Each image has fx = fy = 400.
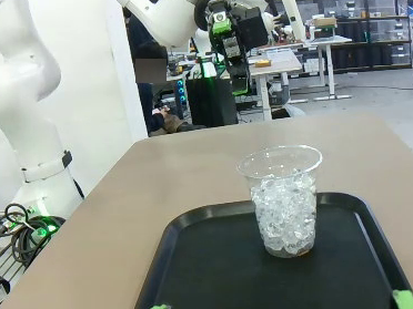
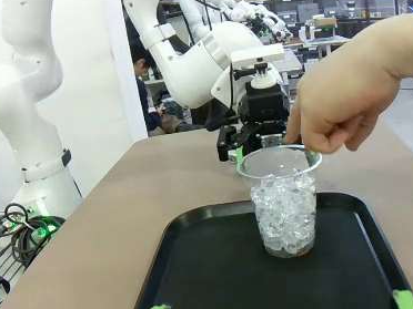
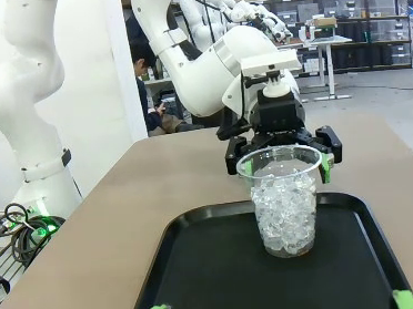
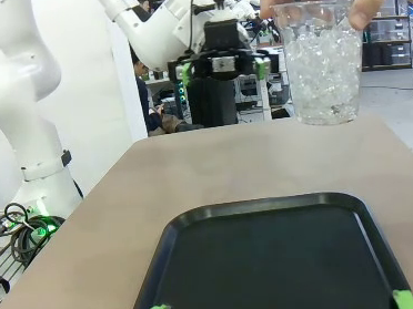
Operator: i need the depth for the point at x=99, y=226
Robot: Around 1.9 feet.
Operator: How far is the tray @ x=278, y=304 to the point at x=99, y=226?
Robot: Roughly 1.1 feet.
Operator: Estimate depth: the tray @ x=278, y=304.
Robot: It's 1.1 feet away.
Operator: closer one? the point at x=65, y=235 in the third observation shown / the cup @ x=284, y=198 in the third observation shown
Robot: Looks like the cup @ x=284, y=198 in the third observation shown.
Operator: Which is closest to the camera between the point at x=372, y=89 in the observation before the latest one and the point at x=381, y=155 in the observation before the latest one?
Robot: The point at x=381, y=155 in the observation before the latest one is closest.
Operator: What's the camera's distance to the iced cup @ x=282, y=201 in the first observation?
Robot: About 1.2 feet from the camera.
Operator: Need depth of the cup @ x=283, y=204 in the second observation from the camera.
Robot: Close to 1.2 feet.
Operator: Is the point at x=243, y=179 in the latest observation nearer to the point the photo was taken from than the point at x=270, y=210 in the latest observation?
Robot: Nope.
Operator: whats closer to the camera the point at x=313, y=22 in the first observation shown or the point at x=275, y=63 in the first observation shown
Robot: It's the point at x=275, y=63 in the first observation shown.
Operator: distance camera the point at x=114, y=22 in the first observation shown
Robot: 6.1 feet, roughly.
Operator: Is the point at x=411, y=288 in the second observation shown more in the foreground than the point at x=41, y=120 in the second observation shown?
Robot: Yep.
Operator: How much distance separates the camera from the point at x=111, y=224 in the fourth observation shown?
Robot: The point at x=111, y=224 in the fourth observation shown sits about 1.9 feet away.
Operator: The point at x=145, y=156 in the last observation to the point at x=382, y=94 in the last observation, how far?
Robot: approx 14.1 feet
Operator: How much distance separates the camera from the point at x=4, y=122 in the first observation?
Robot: Its depth is about 2.5 feet.
